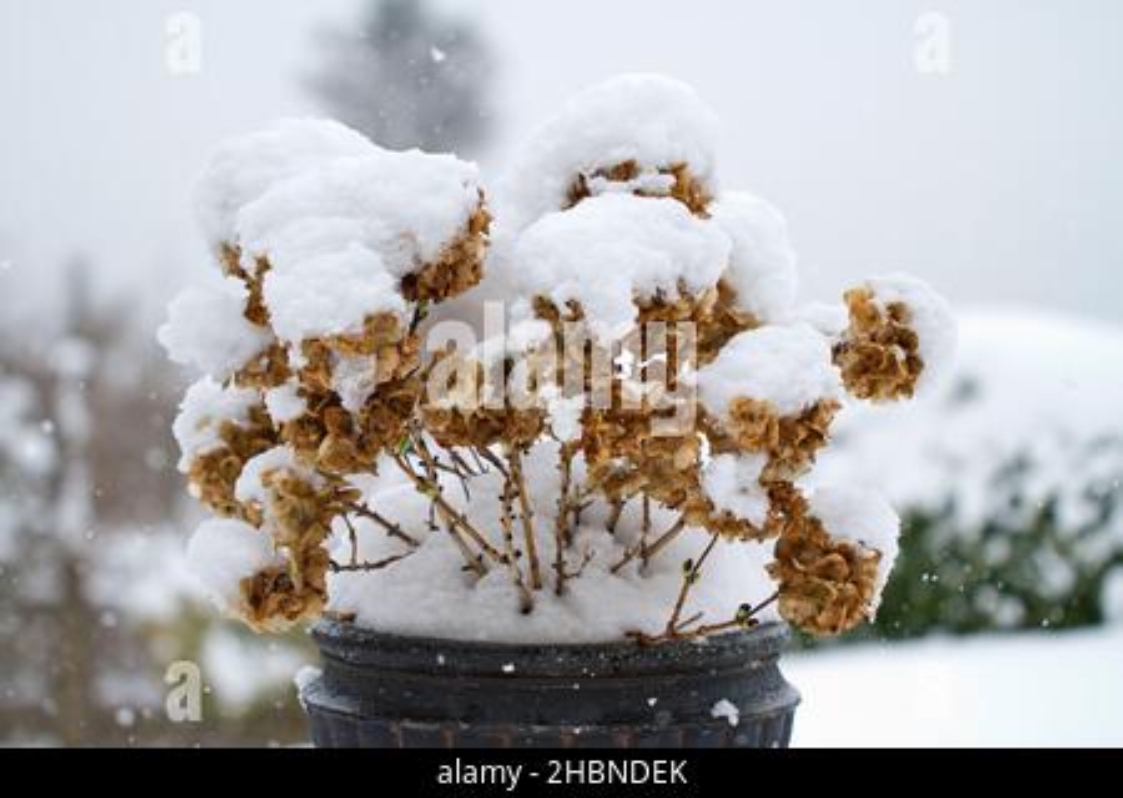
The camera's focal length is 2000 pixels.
distance from camera to the hydrangea plant	4.8 ft
distance camera to the dark ceramic planter	5.1 ft
the snow cap on flower at 615,150 distance to camera	5.2 ft
the pot rim at 542,654 distance from the hydrangea plant at 535,405	0.7 ft
distance from the dark ceramic planter at 547,692 to the snow cap on flower at 615,150	1.4 ft
the pot rim z-depth	5.1 ft
pixel 842,524 depth (from camera)	5.2 ft
